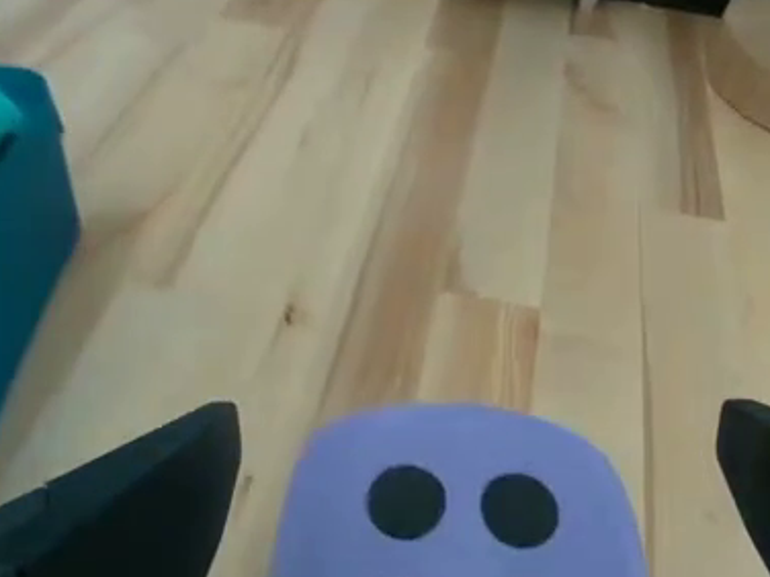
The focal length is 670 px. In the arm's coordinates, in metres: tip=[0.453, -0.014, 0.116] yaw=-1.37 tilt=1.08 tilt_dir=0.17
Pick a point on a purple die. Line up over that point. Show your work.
Purple die: at (461, 567)
Spot straight below the gripper: (464, 532)
Error right in the picture ≈ 0.000 m
Error up in the picture ≈ -0.007 m
Picture right, in the arm's axes = (cos(yaw), sin(yaw)) = (cos(-1.37), sin(-1.37)) = (0.199, -0.980)
Picture up, in the arm's axes = (-sin(yaw), cos(yaw)) = (0.980, 0.199)
Move = error right * picture right + error up * picture up = 0.000 * (0.199, -0.980) + (-0.007) * (0.980, 0.199) = (-0.007, -0.001) m
New position = tip + move = (0.453, -0.014) + (-0.007, -0.001) = (0.446, -0.015) m
Length of the move = sqrt((-0.007)^2 + (-0.001)^2) = 0.007 m
Already lined up (within 0.02 m)? 0.007 < 0.02, so yes
